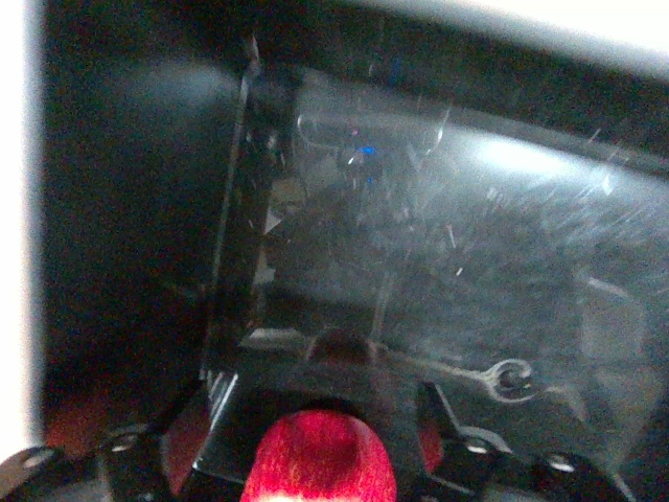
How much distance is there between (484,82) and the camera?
14.8 cm

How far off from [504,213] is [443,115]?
0.05 meters

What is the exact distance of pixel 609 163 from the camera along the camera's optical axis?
0.16m

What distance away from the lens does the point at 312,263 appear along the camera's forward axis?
0.19m

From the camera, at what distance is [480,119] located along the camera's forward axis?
162 millimetres

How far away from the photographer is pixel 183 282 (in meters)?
0.17

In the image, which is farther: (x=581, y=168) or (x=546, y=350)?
(x=546, y=350)

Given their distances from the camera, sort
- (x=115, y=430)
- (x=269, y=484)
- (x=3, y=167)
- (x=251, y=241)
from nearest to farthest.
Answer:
(x=3, y=167) → (x=115, y=430) → (x=269, y=484) → (x=251, y=241)

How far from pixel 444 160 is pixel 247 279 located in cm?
10.4

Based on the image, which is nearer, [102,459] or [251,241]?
[102,459]

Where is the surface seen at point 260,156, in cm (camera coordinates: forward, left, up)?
(17.5, 3.3, 4.3)

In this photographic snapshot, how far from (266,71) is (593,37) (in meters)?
0.12

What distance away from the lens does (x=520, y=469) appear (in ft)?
0.35

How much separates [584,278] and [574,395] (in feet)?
0.20

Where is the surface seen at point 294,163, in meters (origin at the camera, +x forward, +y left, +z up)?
(0.175, 0.019, 0.040)

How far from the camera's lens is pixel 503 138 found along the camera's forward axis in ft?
0.53

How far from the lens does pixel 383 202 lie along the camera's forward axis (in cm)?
17.5
